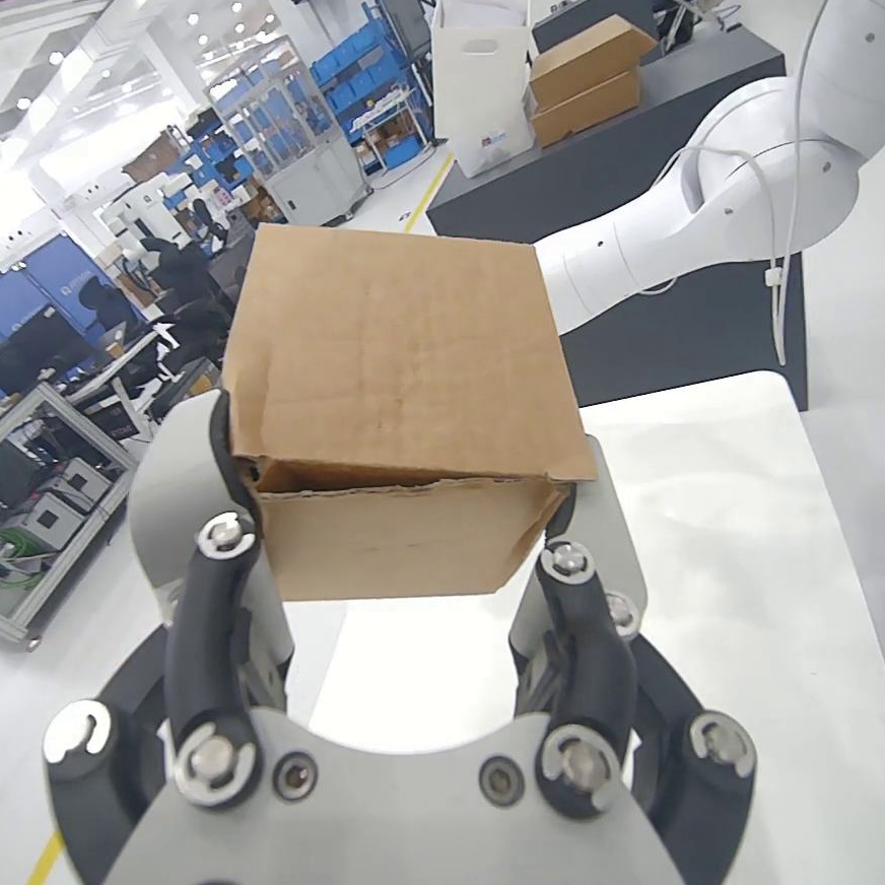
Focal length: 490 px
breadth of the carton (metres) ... 0.078
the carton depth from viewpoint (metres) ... 0.107
